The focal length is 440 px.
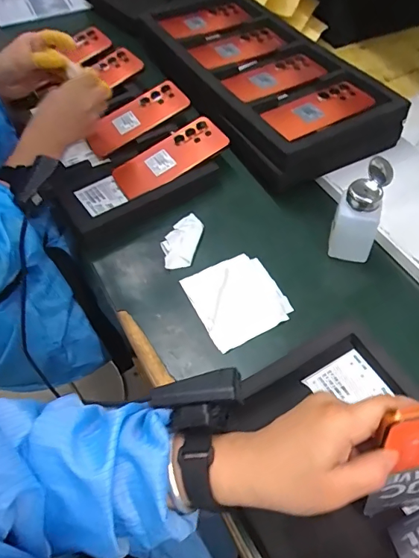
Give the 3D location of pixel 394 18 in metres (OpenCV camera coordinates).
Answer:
(0.328, -0.459, 0.786)

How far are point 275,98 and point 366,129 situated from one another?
5.46 inches

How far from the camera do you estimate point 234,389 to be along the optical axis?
12.78 inches

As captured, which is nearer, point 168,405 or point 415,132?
point 168,405

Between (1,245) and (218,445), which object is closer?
(218,445)

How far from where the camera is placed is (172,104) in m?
0.65

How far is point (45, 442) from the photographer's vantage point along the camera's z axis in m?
0.30

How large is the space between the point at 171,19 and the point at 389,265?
1.615 feet

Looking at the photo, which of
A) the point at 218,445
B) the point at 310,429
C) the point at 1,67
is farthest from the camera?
the point at 1,67

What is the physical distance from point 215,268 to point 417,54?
576 mm

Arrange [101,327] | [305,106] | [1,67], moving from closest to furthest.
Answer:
[1,67] < [305,106] < [101,327]

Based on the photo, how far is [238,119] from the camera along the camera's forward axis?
60.4cm

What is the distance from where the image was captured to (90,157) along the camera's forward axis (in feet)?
2.11

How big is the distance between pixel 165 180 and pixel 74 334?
285mm

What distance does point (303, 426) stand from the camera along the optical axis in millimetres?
285

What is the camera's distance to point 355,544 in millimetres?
371

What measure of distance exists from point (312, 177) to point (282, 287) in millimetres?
171

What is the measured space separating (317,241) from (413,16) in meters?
0.53

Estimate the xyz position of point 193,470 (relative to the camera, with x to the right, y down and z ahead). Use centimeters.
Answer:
(-1.1, 13.7, 30.4)

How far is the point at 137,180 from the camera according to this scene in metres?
0.61

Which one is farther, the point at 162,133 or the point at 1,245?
the point at 162,133

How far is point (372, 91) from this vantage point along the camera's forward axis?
0.61 metres

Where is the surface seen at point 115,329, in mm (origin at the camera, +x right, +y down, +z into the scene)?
(-168, 91, 789)
